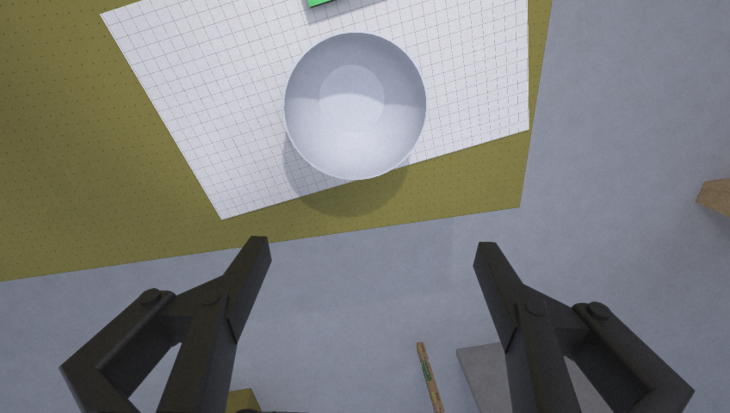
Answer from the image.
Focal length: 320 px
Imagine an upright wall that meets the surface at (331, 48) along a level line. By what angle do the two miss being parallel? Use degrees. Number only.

29

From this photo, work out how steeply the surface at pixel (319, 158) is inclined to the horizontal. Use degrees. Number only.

76

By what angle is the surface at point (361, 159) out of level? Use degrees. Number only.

65

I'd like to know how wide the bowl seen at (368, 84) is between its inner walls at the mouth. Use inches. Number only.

4.8

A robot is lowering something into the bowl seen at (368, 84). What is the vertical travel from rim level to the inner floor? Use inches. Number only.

2.3

